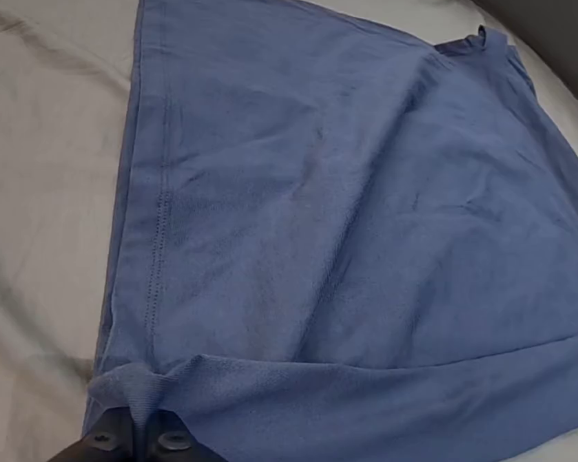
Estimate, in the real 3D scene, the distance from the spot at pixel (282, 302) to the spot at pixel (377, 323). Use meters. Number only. 0.053
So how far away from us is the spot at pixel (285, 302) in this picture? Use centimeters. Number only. 17.8
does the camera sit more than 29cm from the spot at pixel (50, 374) no
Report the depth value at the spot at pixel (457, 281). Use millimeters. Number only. 236
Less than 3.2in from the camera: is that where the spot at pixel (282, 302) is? no
